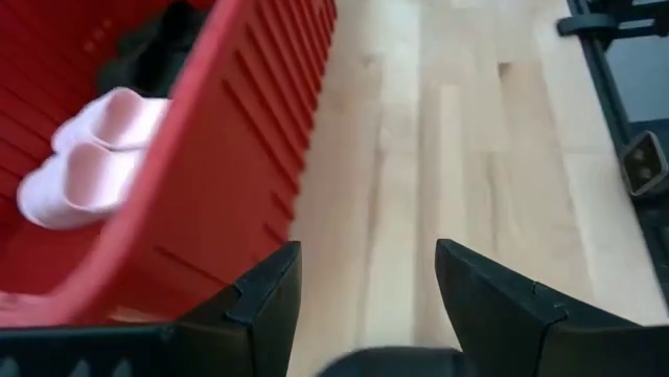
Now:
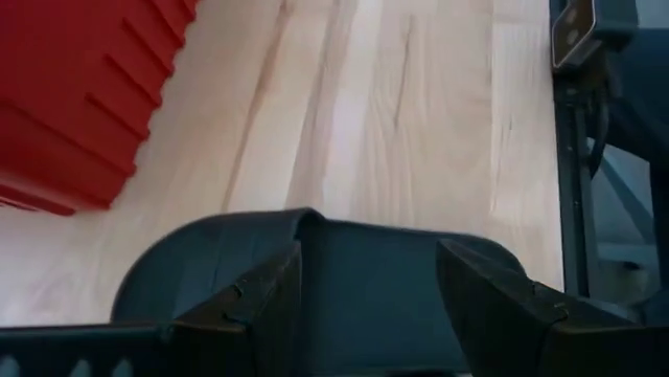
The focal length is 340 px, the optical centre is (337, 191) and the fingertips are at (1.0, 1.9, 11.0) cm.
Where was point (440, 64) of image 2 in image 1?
[524, 196]
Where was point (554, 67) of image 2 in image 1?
[632, 195]
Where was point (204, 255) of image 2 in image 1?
out of view
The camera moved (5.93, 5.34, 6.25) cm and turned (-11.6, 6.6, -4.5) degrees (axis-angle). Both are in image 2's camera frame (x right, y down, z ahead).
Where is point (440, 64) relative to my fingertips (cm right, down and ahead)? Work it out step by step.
In image 1: (524, 196)
Lens distortion: small
With the camera's turn undone = (524, 196) rotated by (11.6, -6.6, 4.5) degrees = (480, 141)
Disparity in y = 141 - 64 = 77 px
Pixels from centre = 141 - 191 = -50 px
Depth = (focal length · move down - pixels from centre · move ahead) / disparity = (340 · 5.34 - (-50) · 6.25) / 77 = (1815.6 - (-312.5)) / 77 = 2128.1 / 77 = 27.6 cm
Right of the camera ≈ 8.5 cm
Down from the camera ≈ -10.5 cm
Offset = (right, down, depth) - fingertips = (8.5, -10.5, 27.6) - (1.0, 1.9, 11.0) = (7.5, -12.4, 16.6) cm
If I closed now, would that point be between the fingertips? no
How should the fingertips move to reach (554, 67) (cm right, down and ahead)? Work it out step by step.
In image 1: (632, 195)
Lens distortion: small
With the camera's turn undone = (632, 195) rotated by (11.6, -6.6, 4.5) degrees = (574, 148)
Disparity in y = 148 - 67 = 81 px
Pixels from centre = 148 - 191 = -43 px
Depth = (focal length · move down - pixels from centre · move ahead) / disparity = (340 · 5.34 - (-43) · 6.25) / 81 = (1815.6 - (-268.75)) / 81 = 2084.35 / 81 = 25.7 cm
Right of the camera ≈ 16.6 cm
Down from the camera ≈ -9.6 cm
Offset = (right, down, depth) - fingertips = (16.6, -9.6, 25.7) - (1.0, 1.9, 11.0) = (15.6, -11.5, 14.7) cm
If I closed now, would that point be between the fingertips? no
